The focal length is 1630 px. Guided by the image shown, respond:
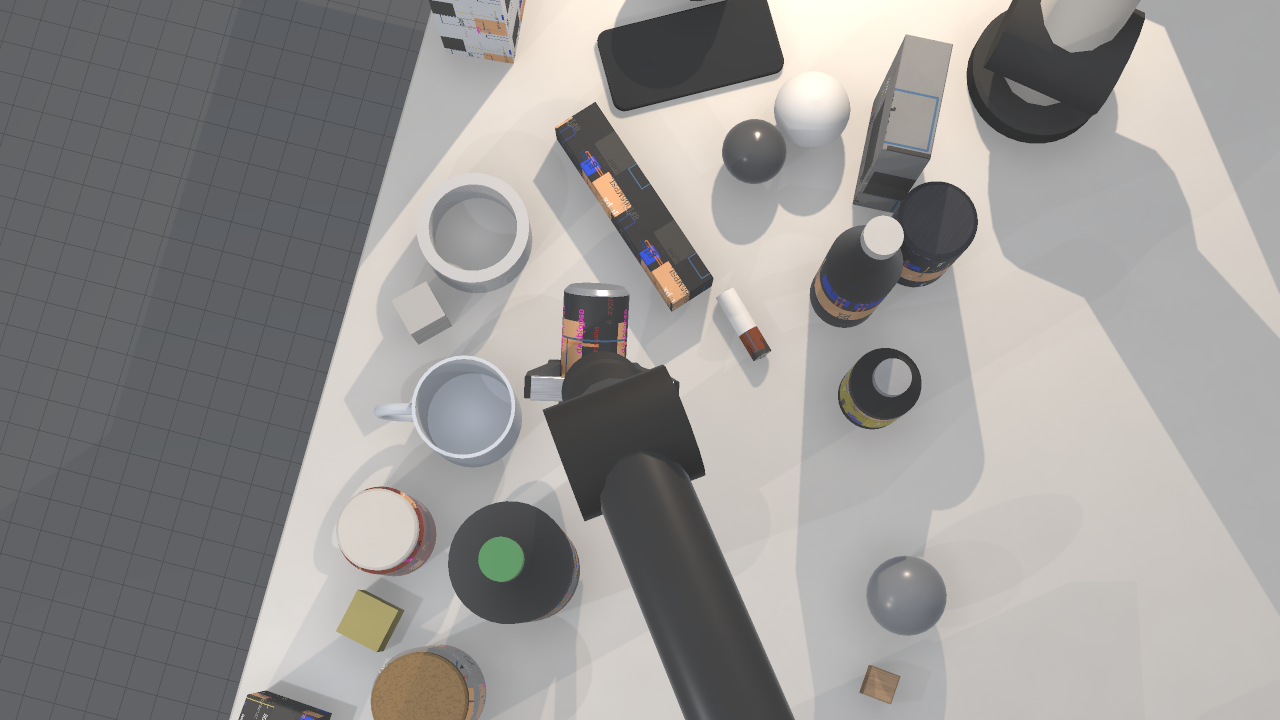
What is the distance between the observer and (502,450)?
4.531 feet

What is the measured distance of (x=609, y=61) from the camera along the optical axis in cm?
146.3

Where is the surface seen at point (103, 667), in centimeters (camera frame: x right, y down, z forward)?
(-71.8, 41.1, 218.1)

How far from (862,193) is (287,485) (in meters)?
1.10

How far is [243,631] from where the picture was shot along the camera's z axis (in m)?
2.19

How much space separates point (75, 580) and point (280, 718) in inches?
39.43

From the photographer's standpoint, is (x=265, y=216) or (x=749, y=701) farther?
(x=265, y=216)

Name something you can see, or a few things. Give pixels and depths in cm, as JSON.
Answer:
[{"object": "can", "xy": [934, 230], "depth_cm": 132.5}, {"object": "ball", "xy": [754, 151], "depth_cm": 140.2}]

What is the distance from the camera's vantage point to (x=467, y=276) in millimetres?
1392

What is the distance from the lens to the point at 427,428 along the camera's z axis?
1.41 meters

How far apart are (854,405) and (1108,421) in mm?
241

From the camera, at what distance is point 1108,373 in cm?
143.2

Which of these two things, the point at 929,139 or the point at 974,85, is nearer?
the point at 929,139

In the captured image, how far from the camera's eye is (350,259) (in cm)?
226.7

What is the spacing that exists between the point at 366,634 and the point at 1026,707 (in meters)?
0.56

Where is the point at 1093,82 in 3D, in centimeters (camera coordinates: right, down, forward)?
(37.1, -22.7, 133.5)

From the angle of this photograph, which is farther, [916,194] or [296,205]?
[296,205]

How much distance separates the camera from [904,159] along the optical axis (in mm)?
1292
